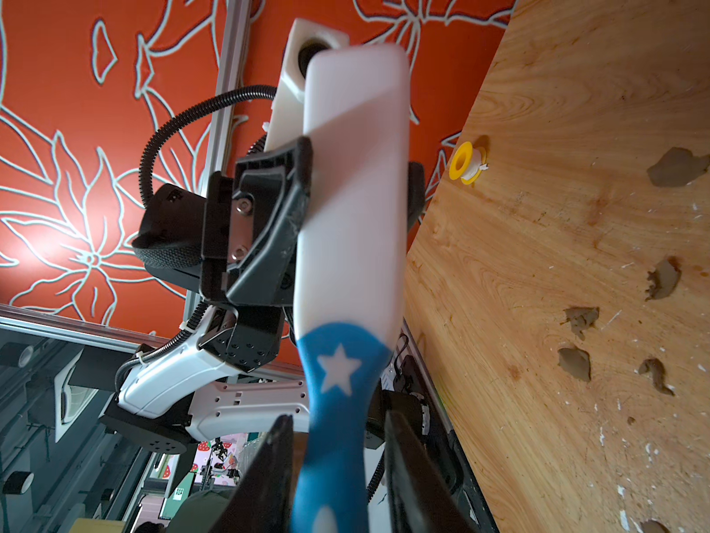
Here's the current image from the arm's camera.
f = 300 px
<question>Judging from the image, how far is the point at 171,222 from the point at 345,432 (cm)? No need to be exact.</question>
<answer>My estimate is 17 centimetres.</answer>
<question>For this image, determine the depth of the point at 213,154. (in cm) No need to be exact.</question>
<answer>It's 54 centimetres away.</answer>
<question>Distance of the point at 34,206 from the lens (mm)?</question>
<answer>Depth: 545 millimetres.</answer>
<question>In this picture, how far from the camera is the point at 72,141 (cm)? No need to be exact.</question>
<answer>I'd estimate 51 centimetres.</answer>
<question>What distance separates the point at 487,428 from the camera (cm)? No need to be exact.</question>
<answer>Its depth is about 34 centimetres.</answer>
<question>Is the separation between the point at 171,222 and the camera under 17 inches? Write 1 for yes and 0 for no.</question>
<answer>1</answer>
